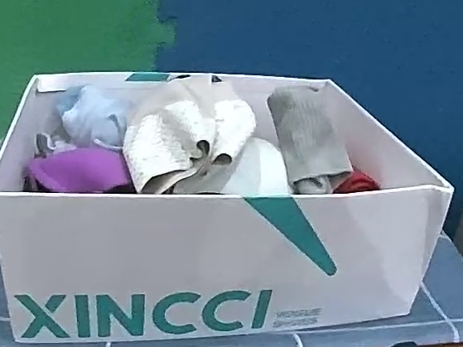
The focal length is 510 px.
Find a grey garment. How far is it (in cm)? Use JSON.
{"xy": [314, 153], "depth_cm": 37.8}
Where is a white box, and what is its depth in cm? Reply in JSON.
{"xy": [116, 265], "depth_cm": 29.2}
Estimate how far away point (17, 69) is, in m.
0.682
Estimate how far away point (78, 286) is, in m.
0.299
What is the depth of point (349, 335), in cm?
33.2
